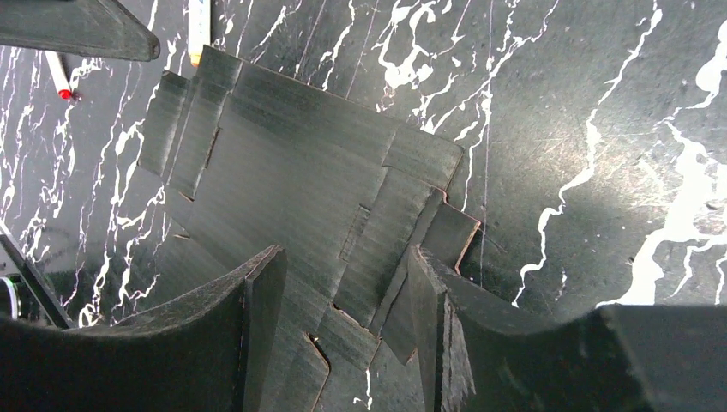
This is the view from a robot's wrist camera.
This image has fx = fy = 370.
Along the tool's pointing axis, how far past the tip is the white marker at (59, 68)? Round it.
Estimated 0.25 meters.
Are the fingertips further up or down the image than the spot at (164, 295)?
The fingertips are further up in the image.
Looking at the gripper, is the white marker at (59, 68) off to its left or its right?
Left, judging by the image.
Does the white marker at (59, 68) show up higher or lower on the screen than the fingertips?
In the photo, the white marker at (59, 68) appears higher than the fingertips.
